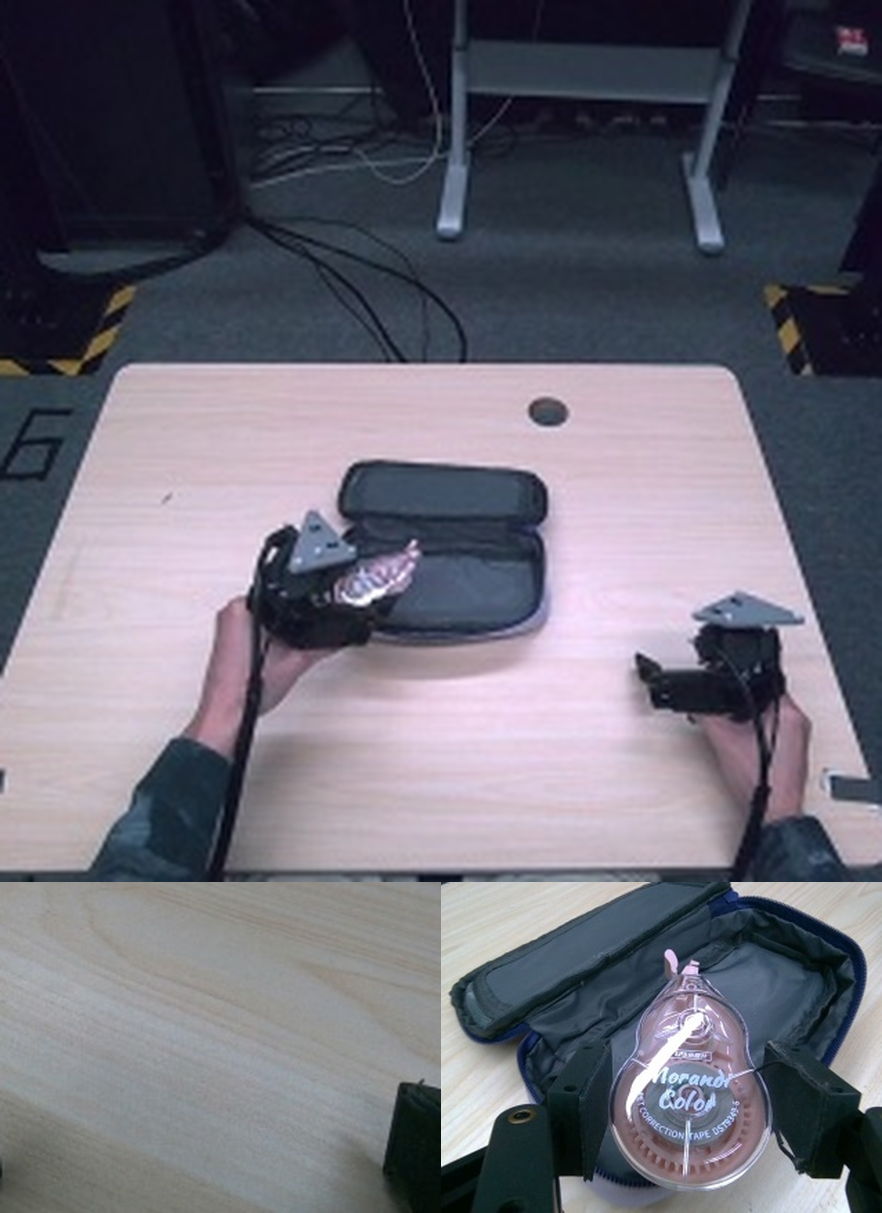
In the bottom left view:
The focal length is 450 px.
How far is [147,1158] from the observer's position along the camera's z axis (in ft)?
0.330

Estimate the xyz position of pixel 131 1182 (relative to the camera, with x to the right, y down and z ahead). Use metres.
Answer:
(-0.020, 0.030, 0.097)

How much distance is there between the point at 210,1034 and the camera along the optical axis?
4.73 inches

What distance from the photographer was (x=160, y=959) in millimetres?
132

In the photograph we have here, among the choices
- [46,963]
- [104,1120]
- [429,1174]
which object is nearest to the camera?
[429,1174]

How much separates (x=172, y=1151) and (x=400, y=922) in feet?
0.337

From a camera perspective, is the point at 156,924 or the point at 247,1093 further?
the point at 156,924

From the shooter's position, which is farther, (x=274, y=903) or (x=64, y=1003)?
(x=274, y=903)

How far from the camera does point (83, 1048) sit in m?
0.113

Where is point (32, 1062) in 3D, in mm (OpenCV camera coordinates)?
(-48, 4, 109)

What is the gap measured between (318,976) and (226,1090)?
46mm

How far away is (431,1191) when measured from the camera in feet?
0.270

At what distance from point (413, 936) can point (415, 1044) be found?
0.040 meters

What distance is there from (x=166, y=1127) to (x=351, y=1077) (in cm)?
4.8

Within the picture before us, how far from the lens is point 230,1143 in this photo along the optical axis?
0.105 metres

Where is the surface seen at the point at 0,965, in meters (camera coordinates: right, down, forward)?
(-0.063, -0.024, 0.123)

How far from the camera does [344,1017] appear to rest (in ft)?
0.422

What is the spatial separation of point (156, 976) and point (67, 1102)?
4.5 cm

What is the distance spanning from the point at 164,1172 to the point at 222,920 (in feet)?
0.266

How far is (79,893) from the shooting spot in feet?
0.466

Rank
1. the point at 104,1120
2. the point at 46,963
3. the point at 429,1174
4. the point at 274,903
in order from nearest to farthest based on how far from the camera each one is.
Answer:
the point at 429,1174
the point at 104,1120
the point at 46,963
the point at 274,903

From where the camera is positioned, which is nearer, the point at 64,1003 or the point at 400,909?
the point at 64,1003

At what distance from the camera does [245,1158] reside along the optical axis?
0.341 feet
